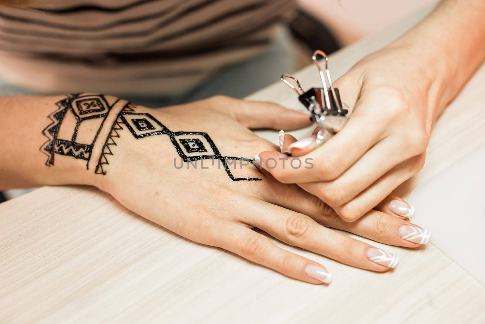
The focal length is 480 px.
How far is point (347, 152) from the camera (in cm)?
27.1
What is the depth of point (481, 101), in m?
0.36
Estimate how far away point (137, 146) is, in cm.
33.8
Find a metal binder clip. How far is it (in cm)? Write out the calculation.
Pixel: (321, 102)
Endpoints: (312, 56), (333, 134)
Apparent span = √((333 - 312)² + (134 - 56)²) = 81 px
True span ≈ 4.6 cm
Distance = focal length × true span / apparent span = 480 × 4.6 / 81 = 27.3 cm
